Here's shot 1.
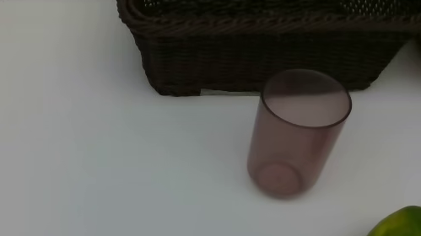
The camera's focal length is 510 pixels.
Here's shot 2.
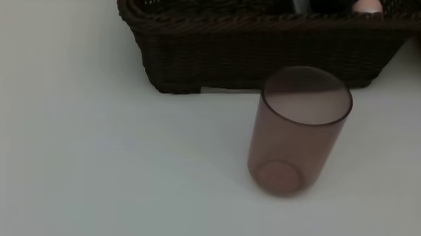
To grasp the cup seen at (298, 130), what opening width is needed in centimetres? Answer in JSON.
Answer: {"answer_cm": 6.5}
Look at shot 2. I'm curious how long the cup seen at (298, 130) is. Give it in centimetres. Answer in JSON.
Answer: {"answer_cm": 10.7}
